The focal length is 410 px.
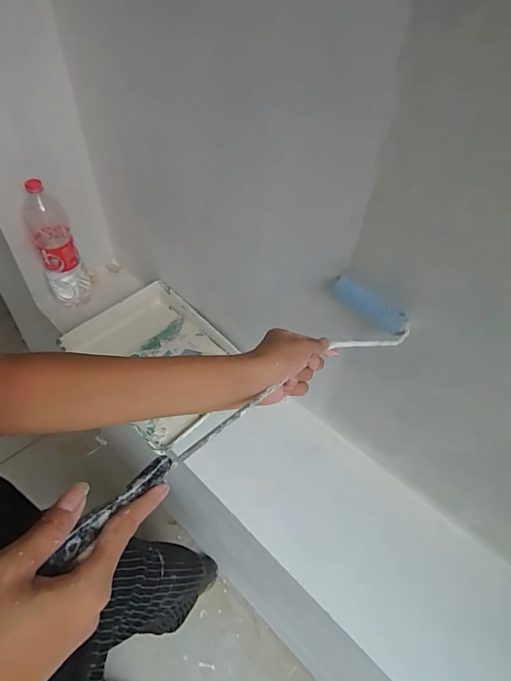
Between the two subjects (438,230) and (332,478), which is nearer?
(438,230)

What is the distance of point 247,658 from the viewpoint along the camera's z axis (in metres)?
1.084

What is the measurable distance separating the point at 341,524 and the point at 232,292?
514 mm

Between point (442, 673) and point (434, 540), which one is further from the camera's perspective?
point (434, 540)

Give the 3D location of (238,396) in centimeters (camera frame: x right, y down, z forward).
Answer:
(-1.6, 5.4, 39.8)

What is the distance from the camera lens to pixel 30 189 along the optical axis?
816 mm

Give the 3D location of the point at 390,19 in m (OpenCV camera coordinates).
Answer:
(0.145, -0.344, 0.443)

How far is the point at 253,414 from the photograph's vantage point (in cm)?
88.9

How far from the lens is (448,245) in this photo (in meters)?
0.499

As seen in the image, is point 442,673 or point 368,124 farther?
point 442,673

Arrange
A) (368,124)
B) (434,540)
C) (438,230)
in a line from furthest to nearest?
(434,540), (368,124), (438,230)

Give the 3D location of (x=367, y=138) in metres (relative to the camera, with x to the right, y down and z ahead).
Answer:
(0.158, -0.284, 0.583)

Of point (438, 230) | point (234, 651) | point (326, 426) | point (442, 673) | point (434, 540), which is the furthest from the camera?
point (234, 651)

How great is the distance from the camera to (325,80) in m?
0.542

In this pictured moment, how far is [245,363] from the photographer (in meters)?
0.399

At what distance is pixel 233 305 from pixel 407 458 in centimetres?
47.3

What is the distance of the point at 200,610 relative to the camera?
1138 mm

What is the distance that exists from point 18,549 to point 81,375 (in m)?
0.171

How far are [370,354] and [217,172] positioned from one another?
0.418 meters

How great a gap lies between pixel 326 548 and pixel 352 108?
71.0 cm

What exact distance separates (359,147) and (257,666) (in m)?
1.230

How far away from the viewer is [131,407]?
1.247 ft

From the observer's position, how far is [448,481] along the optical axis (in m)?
0.729
